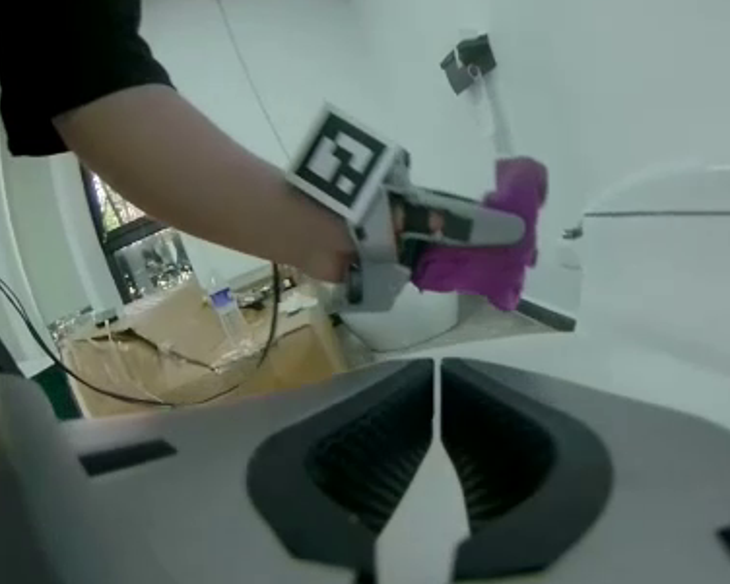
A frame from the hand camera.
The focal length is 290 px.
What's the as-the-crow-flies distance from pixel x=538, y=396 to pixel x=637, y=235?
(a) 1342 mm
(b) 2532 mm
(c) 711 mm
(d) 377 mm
(d)
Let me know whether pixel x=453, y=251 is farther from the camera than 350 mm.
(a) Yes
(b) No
(b)
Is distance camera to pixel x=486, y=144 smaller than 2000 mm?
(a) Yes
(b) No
(a)
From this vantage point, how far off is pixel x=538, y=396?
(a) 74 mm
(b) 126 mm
(a)
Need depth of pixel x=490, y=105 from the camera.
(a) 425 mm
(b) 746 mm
(b)
